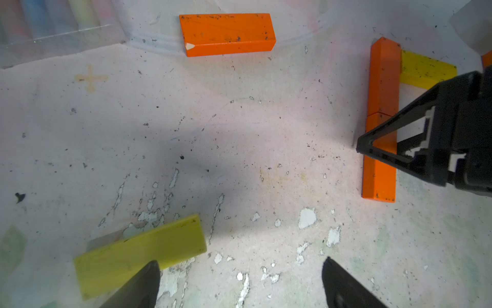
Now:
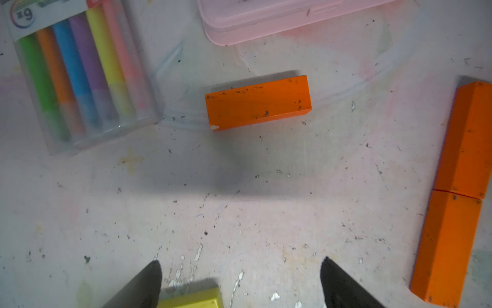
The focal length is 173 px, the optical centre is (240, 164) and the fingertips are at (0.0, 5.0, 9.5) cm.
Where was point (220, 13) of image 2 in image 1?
out of view
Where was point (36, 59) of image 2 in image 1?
out of view
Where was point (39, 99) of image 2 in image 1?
out of view
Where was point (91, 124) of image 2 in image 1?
[39, 26]
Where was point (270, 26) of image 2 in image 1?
out of view
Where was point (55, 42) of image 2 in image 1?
out of view
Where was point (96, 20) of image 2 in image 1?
out of view
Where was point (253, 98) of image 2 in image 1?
[226, 24]
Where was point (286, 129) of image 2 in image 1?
[255, 61]
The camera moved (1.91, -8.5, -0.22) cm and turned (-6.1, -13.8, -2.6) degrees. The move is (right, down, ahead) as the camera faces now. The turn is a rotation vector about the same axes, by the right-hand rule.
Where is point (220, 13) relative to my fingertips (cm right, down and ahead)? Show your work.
In image 1: out of view, so can't triangulate
Estimated depth ≈ 13.2 cm
Right of the camera ≈ -1.5 cm
Down from the camera ≈ -10.8 cm
Offset = (right, down, depth) - fingertips = (-1.5, -10.8, 13.2) - (0.0, 5.0, 9.5) = (-1.5, -15.8, 3.7) cm
Is that point where the fingertips would close? no
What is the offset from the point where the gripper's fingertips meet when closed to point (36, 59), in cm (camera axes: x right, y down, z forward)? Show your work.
In image 1: out of view, so can't triangulate
Estimated depth ≈ 15.1 cm
Right of the camera ≈ -17.8 cm
Down from the camera ≈ -8.7 cm
Offset = (right, down, depth) - fingertips = (-17.8, -8.7, 15.1) - (0.0, 5.0, 9.5) = (-17.8, -13.7, 5.6) cm
Is that point where the fingertips would close? no
